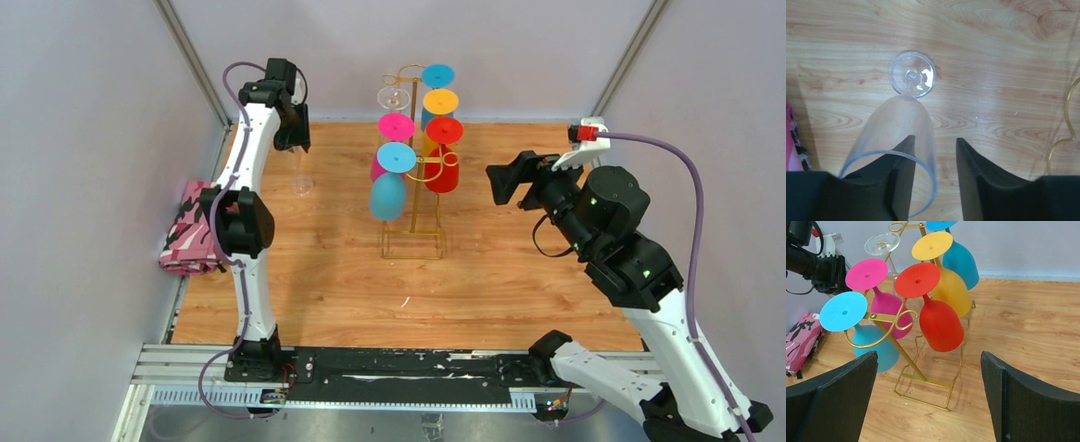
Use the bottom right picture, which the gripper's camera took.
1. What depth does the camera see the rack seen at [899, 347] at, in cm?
38.0 centimetres.
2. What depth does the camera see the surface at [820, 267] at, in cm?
47.9 centimetres.
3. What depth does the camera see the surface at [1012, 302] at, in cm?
63.0 centimetres.
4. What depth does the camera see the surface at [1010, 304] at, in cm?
62.9 centimetres.
